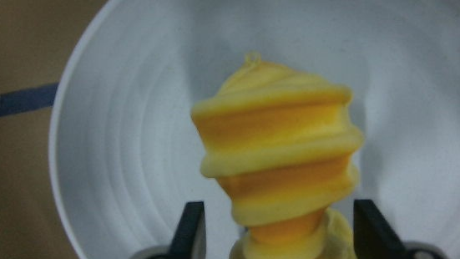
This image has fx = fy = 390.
The plate near <132, 131> lies ahead of the gripper tips, along the gripper axis, by 0.5 inches.
The lateral offset of the plate near <132, 131> from the gripper fingertips is 2.5 inches left.
To aim the arm at the bread near <273, 139>, jog it 0.2 inches left and 1.7 inches up.
